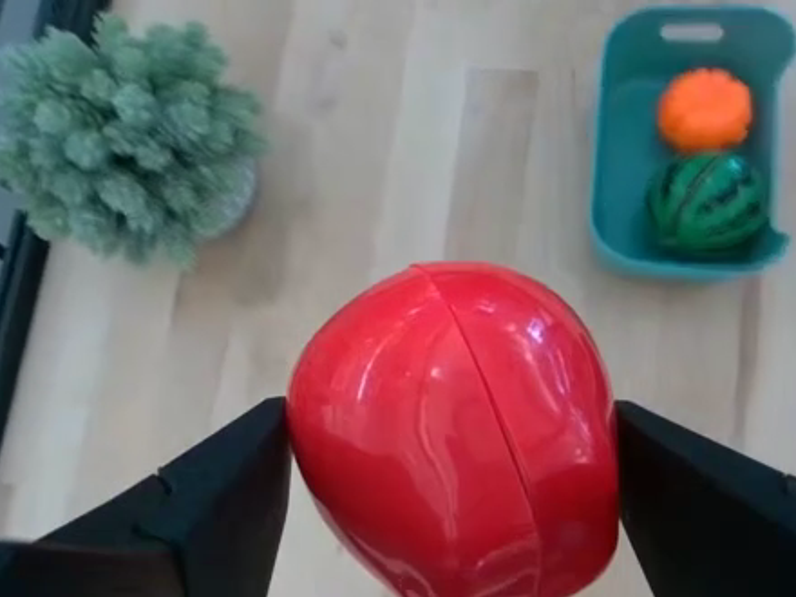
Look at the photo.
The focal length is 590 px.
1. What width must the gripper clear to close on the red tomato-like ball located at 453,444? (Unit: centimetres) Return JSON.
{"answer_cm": 5.3}
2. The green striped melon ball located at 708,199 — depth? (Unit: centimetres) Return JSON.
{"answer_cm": 31.4}
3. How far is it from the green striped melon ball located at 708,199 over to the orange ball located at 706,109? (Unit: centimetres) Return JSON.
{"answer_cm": 6.6}
